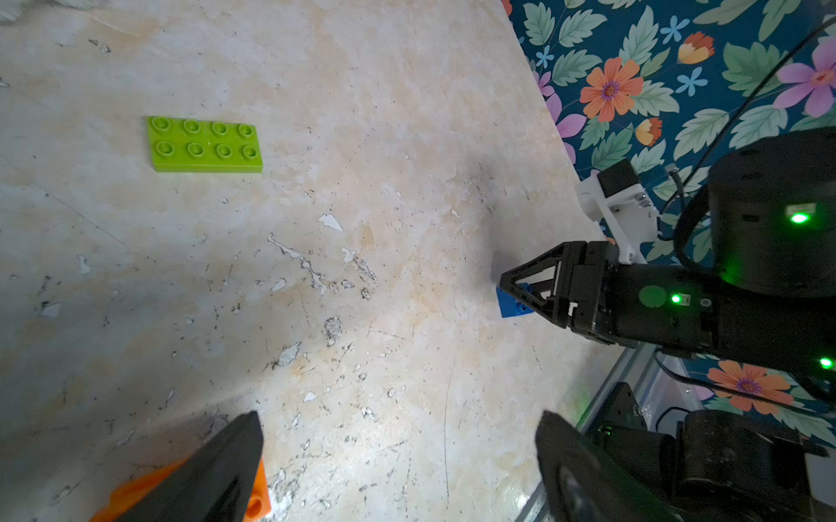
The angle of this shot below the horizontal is 52 degrees.
